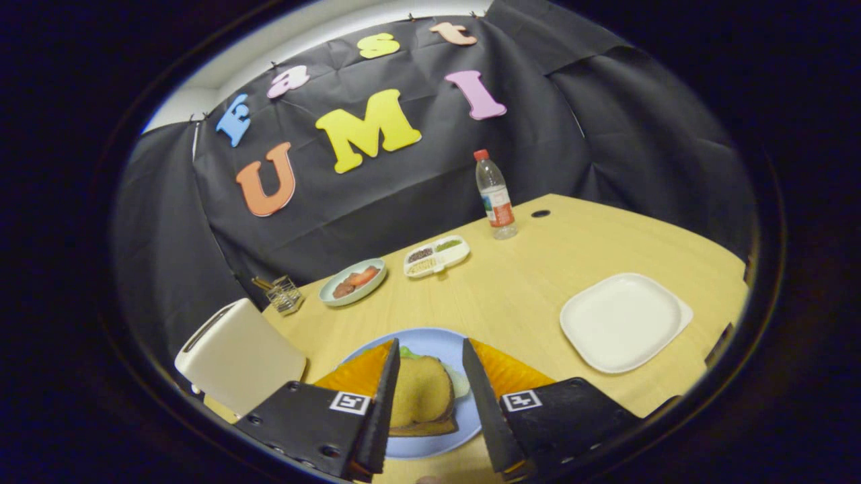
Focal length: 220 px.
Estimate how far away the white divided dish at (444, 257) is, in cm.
54.8
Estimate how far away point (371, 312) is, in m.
0.403
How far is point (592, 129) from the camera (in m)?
0.582
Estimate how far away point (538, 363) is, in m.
0.182
